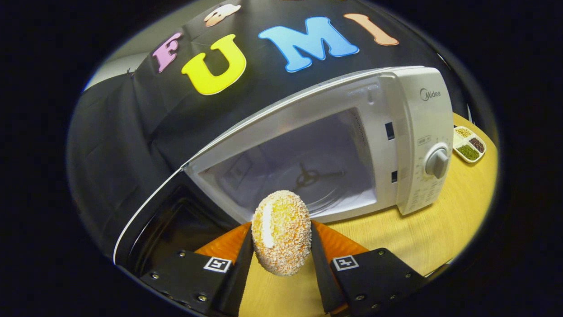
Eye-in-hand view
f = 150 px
Q1. How far is the crumb-coated bun at pixel column 281, row 232 from where the picture was taken? Use centimeters.
A1. The camera is 10.2 cm from the crumb-coated bun at pixel column 281, row 232.

Q2. distance from the crumb-coated bun at pixel column 281, row 232 to the spot at pixel column 175, row 82? Use centimeters.
A2. It comes to 89.3 cm.

Q3. How far does the camera sit from the spot at pixel column 361, row 108? Use centimeters.
A3. Estimated at 12.0 cm.

Q4. How far is the spot at pixel column 218, row 226 to the spot at pixel column 366, row 128? Use centimeters.
A4. ~29.6 cm

Q5. Say the depth of the spot at pixel column 297, row 106. Use centimeters.
A5. I'd say 12.6 cm.

Q6. Say the depth of the spot at pixel column 366, row 128. Use centimeters.
A6. Looks like 13.4 cm.

Q7. Can you tell how far the spot at pixel column 175, row 82 is from the camera? Use centimeters.
A7. I'd say 52.1 cm.

Q8. The spot at pixel column 196, row 128 vs the spot at pixel column 277, row 63: is the first one farther from the camera? Write 1 for yes and 0 for no.
A8. 1

